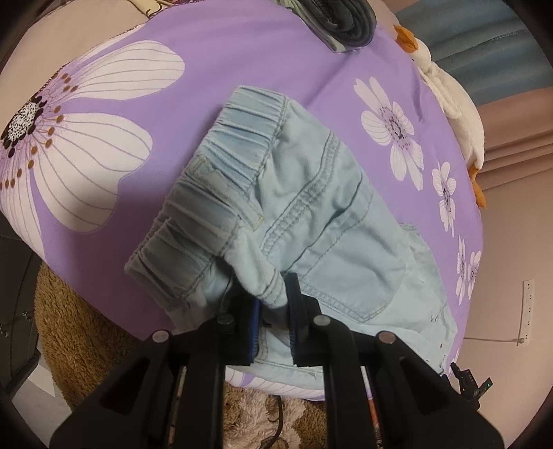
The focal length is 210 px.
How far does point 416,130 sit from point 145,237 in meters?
0.574

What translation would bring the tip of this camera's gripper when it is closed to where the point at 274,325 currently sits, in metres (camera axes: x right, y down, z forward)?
(-0.001, 0.024, -0.015)

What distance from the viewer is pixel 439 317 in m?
0.307

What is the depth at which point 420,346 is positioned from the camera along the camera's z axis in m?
0.249

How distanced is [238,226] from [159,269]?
0.158ft

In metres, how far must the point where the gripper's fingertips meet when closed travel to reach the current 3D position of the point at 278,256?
0.017

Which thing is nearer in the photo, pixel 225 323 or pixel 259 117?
pixel 225 323

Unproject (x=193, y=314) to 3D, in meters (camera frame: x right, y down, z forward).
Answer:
(-0.045, 0.048, 0.102)

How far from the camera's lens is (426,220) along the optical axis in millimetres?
330

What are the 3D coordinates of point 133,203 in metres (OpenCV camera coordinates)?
(-0.081, -0.012, 0.099)

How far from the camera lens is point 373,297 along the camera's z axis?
181 mm

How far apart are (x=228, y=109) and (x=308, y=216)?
0.310ft

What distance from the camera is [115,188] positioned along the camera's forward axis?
0.093 meters

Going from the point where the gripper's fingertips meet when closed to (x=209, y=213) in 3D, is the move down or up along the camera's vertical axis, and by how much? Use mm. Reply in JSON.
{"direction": "up", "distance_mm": 41}

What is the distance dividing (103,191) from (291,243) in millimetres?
125

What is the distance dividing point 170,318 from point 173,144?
10.5cm

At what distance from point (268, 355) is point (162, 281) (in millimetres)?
83

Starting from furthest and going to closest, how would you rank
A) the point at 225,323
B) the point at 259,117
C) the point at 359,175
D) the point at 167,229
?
the point at 359,175
the point at 259,117
the point at 167,229
the point at 225,323

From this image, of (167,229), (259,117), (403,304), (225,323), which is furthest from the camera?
(403,304)

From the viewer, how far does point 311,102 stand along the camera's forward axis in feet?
0.627

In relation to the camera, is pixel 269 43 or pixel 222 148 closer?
pixel 222 148

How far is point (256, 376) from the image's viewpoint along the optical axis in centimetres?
12.9

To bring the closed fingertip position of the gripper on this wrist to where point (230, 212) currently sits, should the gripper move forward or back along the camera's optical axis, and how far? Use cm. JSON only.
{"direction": "back", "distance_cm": 2.6}

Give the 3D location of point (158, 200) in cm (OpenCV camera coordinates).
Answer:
(-6.8, -1.5, 10.8)

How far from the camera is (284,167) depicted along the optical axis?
13.5 cm

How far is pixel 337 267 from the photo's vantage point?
0.162 meters
